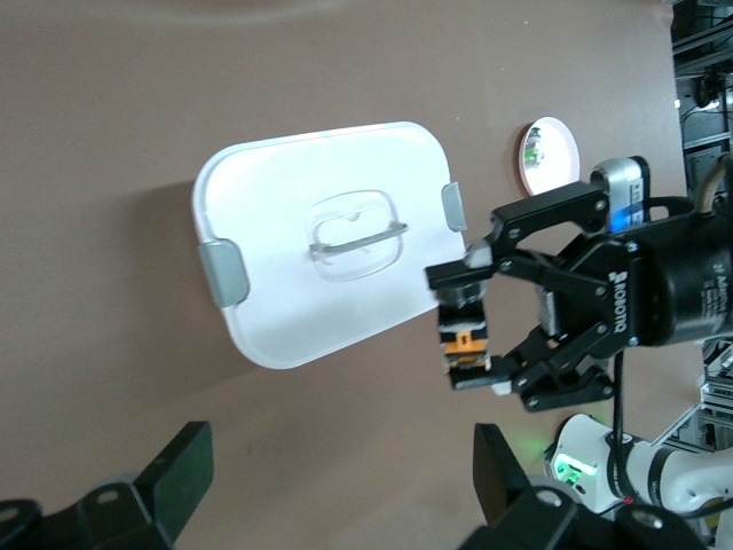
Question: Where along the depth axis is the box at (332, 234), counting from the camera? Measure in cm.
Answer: 49.6 centimetres

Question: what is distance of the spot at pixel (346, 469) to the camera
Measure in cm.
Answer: 68.7 centimetres

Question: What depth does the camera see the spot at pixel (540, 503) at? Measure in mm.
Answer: 103 millimetres

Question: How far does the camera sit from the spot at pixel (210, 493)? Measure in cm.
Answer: 57.8 centimetres

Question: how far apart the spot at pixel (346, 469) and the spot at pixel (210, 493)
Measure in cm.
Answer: 20.5 centimetres

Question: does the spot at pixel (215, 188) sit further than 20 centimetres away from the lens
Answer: Yes

